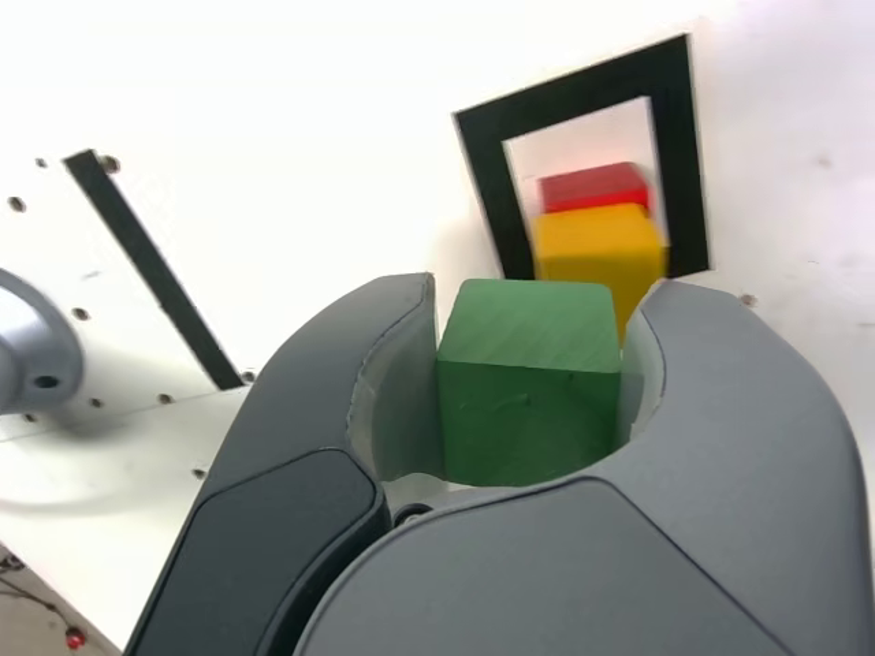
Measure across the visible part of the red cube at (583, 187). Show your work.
True size ≈ 4.5 cm
Opposite edges: (540, 187), (647, 187)
Size in the image = 647 - 540 = 107 px
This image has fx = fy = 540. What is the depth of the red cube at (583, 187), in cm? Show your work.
Depth = focal length * true size / size in the image = 540 * 4.5 / 107 = 22.7 cm
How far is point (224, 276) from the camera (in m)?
0.288
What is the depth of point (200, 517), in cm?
6.8
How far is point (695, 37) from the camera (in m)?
0.208
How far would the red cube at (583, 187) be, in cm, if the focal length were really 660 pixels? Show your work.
Depth = focal length * true size / size in the image = 660 * 4.5 / 107 = 27.8 cm
